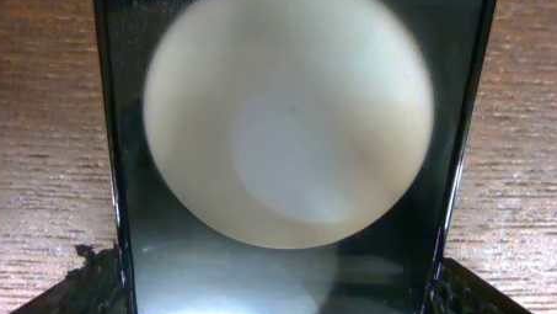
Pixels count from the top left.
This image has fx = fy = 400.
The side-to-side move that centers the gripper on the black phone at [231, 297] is 1.2 centimeters to the left.
